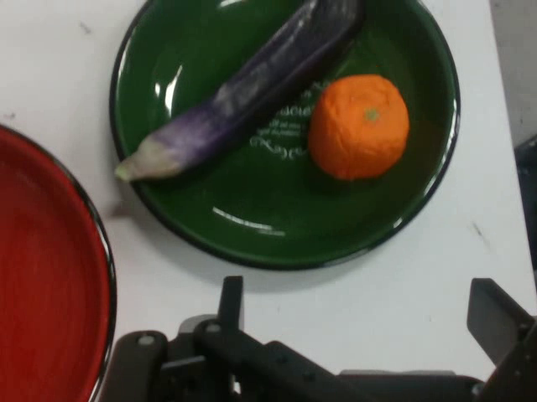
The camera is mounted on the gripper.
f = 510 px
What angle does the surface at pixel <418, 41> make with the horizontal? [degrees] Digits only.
57
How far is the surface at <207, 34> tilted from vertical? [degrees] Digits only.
75
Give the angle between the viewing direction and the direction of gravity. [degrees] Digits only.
11
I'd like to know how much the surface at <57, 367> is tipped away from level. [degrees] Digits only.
13
